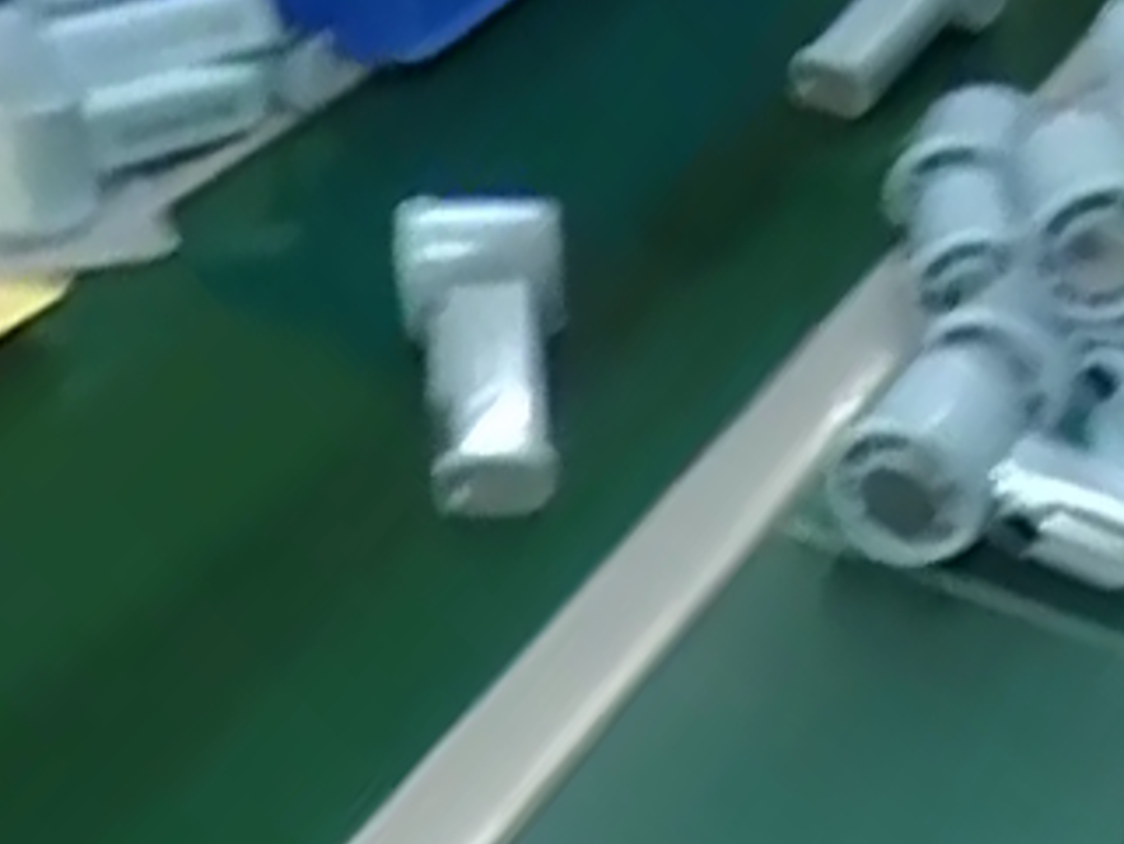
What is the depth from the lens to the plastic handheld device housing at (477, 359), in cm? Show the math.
Edge pixels: (477, 198), (477, 519)
Actual size parallel to the image plane ≈ 12.0 cm
Apparent size = 519 − 198 = 321 px
Focal length ≈ 1970 px
Distance from the camera = focal length × actual size ÷ apparent size = 1970 × 12.0 ÷ 321 = 73.6 cm
